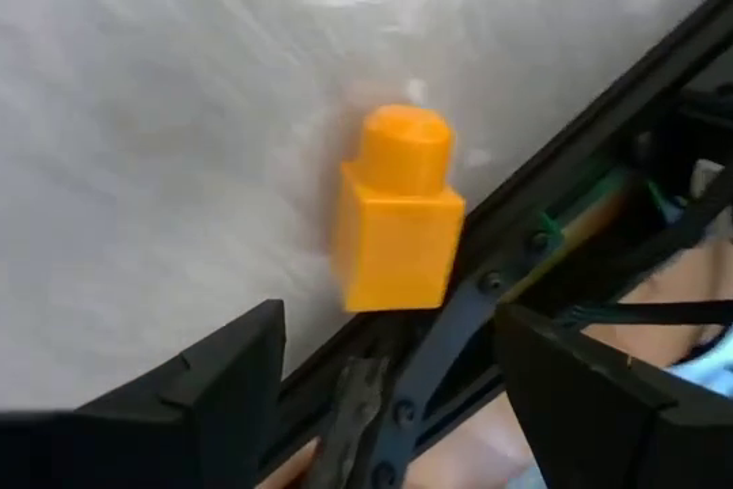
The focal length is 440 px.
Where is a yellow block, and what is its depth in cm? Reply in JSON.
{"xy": [399, 204], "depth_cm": 12.7}
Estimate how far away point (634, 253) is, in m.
0.160
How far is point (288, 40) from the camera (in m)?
0.125
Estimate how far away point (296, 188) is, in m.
0.148
